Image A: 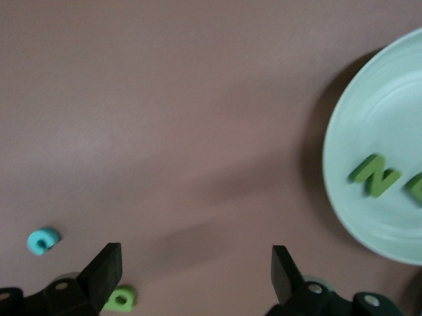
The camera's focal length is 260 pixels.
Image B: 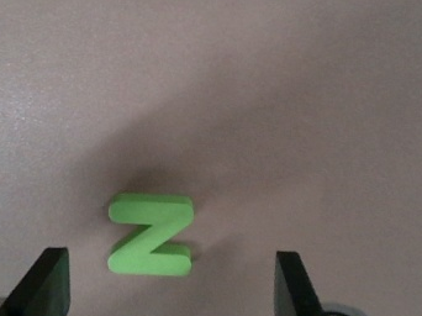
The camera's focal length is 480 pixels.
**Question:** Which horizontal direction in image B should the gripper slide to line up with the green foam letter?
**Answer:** Left

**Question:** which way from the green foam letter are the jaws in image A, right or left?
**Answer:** Left

